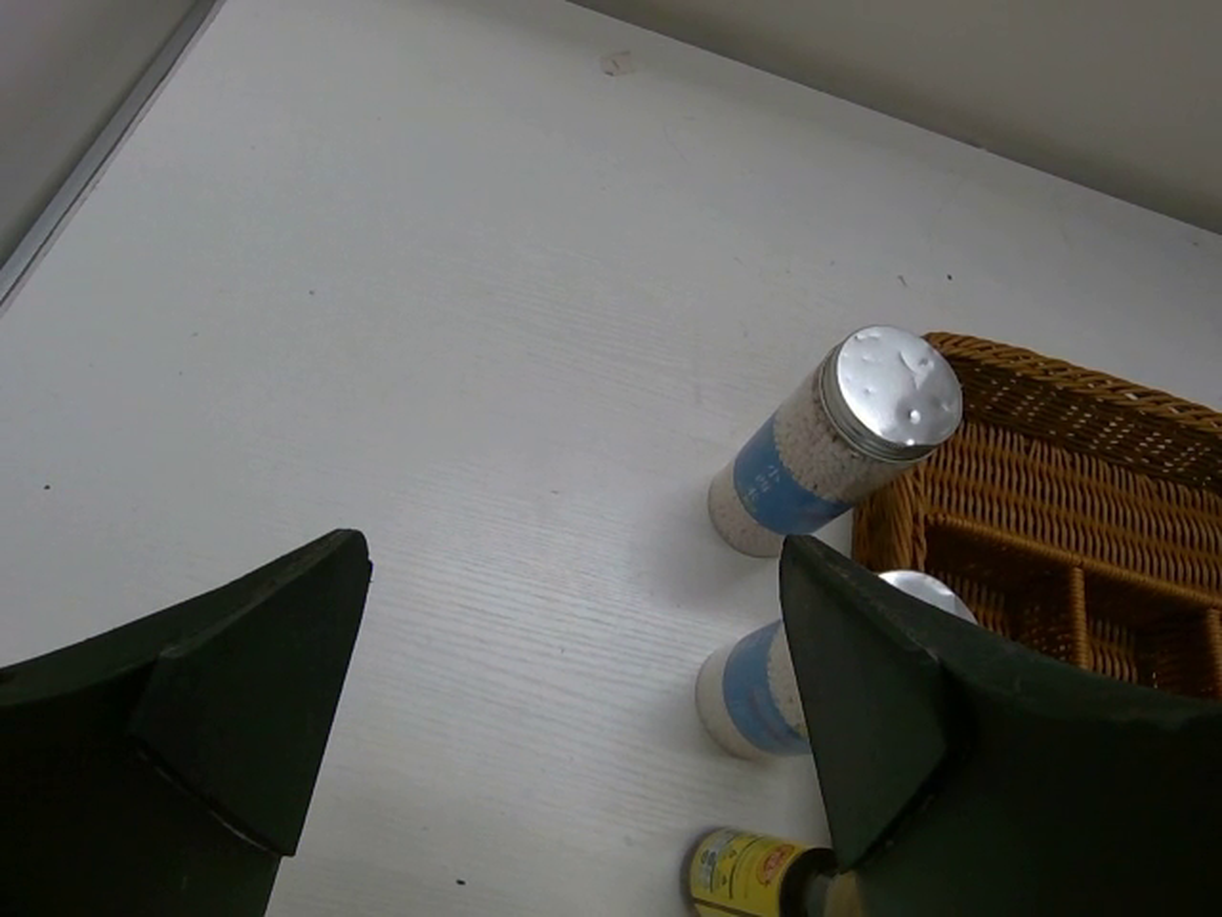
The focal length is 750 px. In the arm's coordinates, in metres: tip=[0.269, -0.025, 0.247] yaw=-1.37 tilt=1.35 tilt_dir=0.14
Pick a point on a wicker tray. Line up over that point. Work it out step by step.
Wicker tray: at (1066, 511)
Spot straight below the gripper: (467, 713)
Error right in the image ≈ 0.365 m
Error up in the image ≈ 0.132 m
Image right, in the arm's axes = (cos(yaw), sin(yaw)) = (cos(-1.37), sin(-1.37)) = (0.199, -0.980)
Image up, in the arm's axes = (-sin(yaw), cos(yaw)) = (0.980, 0.199)
Move = error right × image right + error up × image up = 0.365 × (0.199, -0.980) + 0.132 × (0.980, 0.199) = (0.202, -0.331) m
New position = tip + move = (0.269, -0.025) + (0.202, -0.331) = (0.471, -0.356) m
Length of the move = √(0.202² + (-0.331)²) = 0.388 m
Lined up already (within 0.02 m)? 0.388 ≥ 0.02, so no
